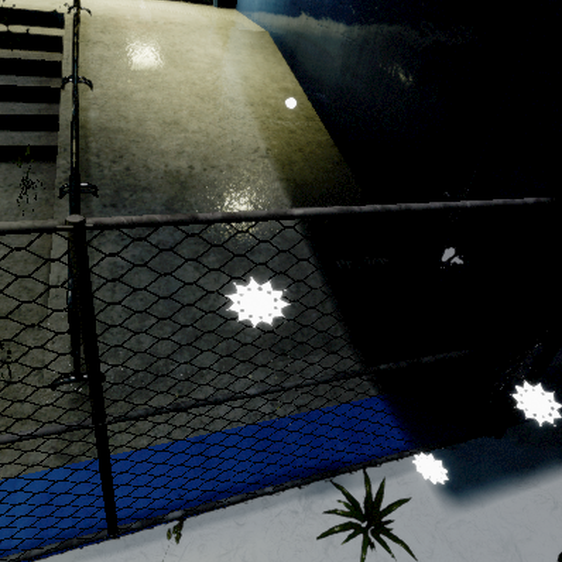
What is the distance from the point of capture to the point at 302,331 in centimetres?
413

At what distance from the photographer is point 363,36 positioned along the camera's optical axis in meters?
5.13

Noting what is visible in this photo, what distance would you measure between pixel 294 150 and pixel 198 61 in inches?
99.1

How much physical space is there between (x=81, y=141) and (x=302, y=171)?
8.69 ft

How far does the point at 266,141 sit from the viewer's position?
584 centimetres

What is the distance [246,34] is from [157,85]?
2680 millimetres

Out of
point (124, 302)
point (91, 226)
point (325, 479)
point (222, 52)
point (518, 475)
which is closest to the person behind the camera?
point (91, 226)

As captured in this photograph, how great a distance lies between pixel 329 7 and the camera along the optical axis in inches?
229

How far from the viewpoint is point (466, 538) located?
3.02 meters

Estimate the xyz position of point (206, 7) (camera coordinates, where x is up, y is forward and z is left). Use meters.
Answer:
(6.22, 9.56, 1.68)

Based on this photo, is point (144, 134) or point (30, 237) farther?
point (144, 134)

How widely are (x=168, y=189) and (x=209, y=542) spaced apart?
3.36 m

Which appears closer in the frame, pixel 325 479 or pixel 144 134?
pixel 325 479

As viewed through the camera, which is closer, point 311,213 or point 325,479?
point 311,213

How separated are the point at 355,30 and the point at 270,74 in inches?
83.0

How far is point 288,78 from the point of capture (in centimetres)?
710

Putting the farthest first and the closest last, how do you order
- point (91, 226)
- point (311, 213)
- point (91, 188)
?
point (91, 188) > point (311, 213) > point (91, 226)

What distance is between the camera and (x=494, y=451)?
3.54 m

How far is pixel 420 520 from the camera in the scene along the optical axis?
3.08 metres

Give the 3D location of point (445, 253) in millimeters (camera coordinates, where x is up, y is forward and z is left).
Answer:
(242, 3593, -1314)

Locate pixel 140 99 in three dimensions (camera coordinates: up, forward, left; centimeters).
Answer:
(247, 586, 190)

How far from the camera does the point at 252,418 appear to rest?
3.45 m

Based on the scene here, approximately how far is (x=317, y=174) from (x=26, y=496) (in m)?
4.29
